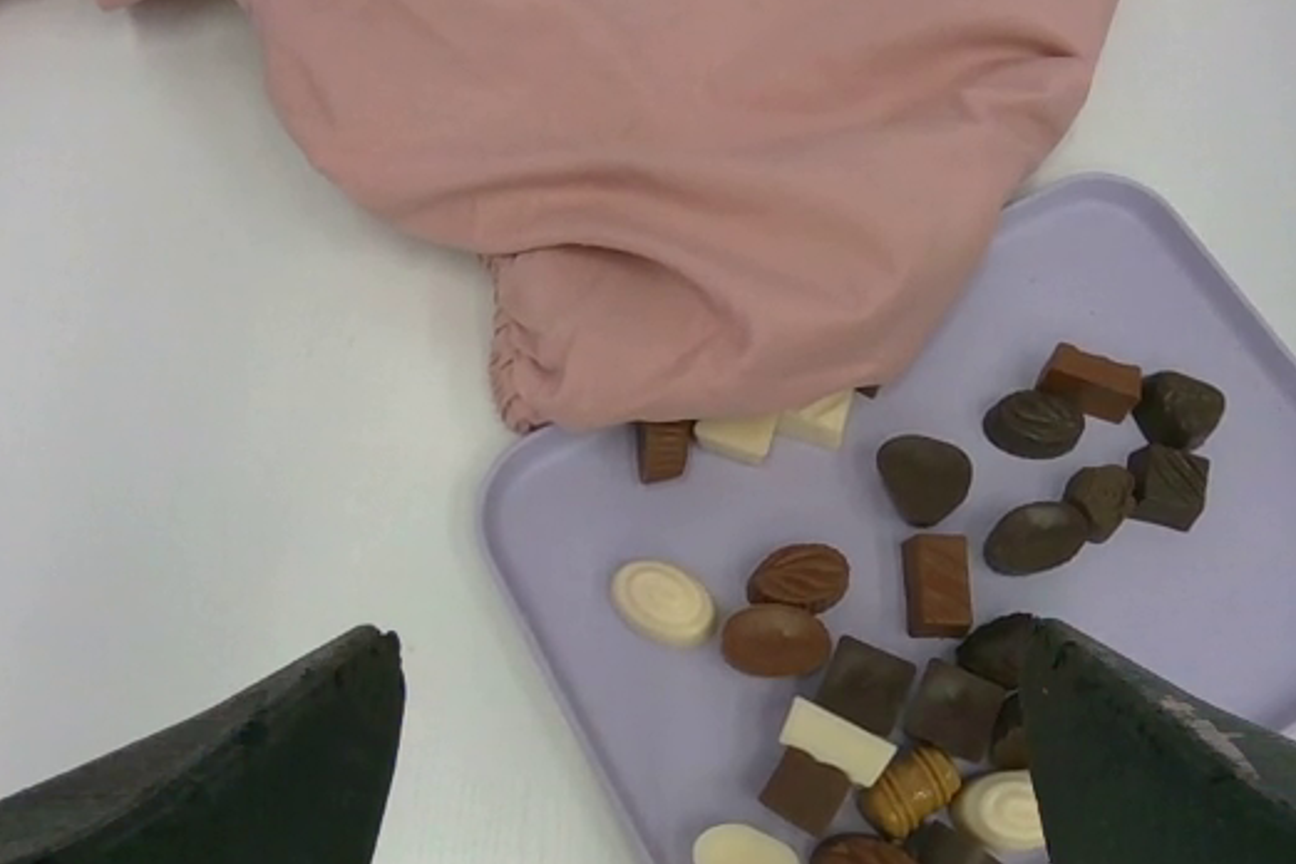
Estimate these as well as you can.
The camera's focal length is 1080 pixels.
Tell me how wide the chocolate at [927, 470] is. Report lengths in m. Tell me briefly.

Around 0.030m, I'd say.

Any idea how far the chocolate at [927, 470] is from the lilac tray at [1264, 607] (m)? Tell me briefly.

It comes to 0.135m.

